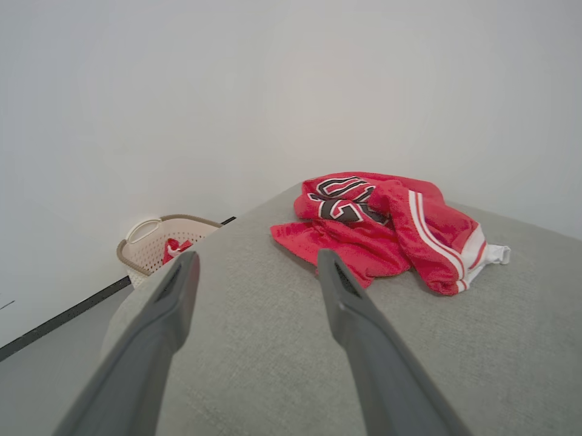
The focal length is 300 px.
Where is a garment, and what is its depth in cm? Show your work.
Location: (379, 230)
Edges: (292, 222), (488, 242)
Size in pixels = √((488 − 292)² + (242 − 222)²) = 197 px
True size ≈ 21.9 cm
Distance = focal length × true size ÷ size in pixels = 300 × 21.9 ÷ 197 = 33.4 cm
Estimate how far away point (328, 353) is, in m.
0.254
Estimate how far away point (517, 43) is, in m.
0.473
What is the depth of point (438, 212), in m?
0.332
